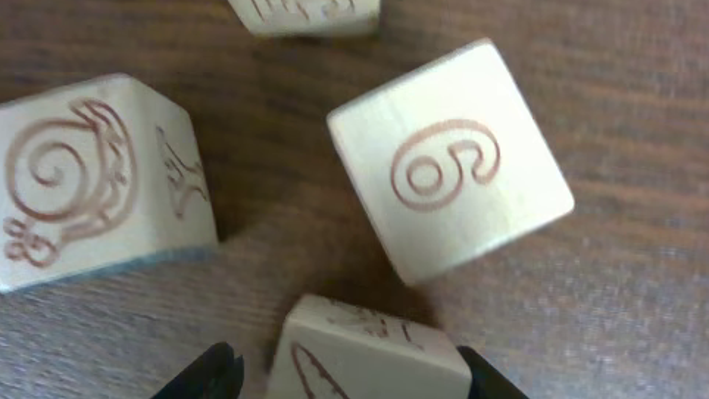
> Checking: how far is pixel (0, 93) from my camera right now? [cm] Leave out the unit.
11.1
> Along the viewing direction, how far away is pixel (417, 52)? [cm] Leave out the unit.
10.9
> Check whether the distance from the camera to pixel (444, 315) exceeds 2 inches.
Yes
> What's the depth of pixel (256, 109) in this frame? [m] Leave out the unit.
0.109
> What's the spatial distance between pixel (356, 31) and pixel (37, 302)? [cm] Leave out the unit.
9.5
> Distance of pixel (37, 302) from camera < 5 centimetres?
No
